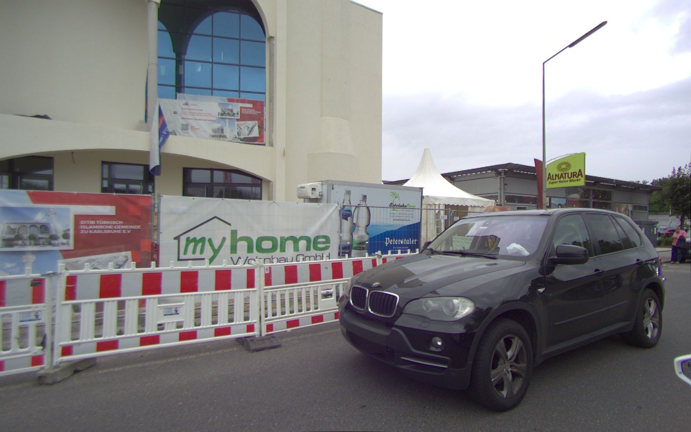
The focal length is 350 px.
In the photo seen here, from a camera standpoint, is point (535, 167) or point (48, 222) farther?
point (535, 167)

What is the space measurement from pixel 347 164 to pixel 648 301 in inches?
493

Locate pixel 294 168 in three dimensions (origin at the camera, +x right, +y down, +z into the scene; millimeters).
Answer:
(-2333, -2080, 15364)

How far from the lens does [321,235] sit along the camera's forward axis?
288 inches

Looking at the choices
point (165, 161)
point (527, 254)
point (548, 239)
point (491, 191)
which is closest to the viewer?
point (527, 254)

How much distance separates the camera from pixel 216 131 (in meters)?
14.4

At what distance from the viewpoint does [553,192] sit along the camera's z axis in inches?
1013

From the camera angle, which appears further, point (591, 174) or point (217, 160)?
point (591, 174)

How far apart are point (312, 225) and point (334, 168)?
8649 mm

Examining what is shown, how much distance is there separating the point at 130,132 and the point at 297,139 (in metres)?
6.23

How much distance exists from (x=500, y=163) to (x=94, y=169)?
20.3 metres

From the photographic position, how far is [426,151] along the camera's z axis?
19.8m

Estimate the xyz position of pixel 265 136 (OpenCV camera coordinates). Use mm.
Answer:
(-3434, -3266, 14639)

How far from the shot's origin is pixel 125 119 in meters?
13.2

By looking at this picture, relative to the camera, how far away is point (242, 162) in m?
13.7

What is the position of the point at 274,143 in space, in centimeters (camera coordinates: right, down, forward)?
(-292, -285, 1406)

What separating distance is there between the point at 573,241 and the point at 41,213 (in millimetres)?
7070

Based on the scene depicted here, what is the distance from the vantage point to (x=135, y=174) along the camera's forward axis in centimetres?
1339

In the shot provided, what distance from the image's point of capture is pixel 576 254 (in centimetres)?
360

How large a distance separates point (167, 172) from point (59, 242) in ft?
31.0

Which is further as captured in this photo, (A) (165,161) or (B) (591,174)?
(B) (591,174)

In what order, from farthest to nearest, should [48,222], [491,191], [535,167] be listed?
1. [491,191]
2. [535,167]
3. [48,222]

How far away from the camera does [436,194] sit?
16907 mm
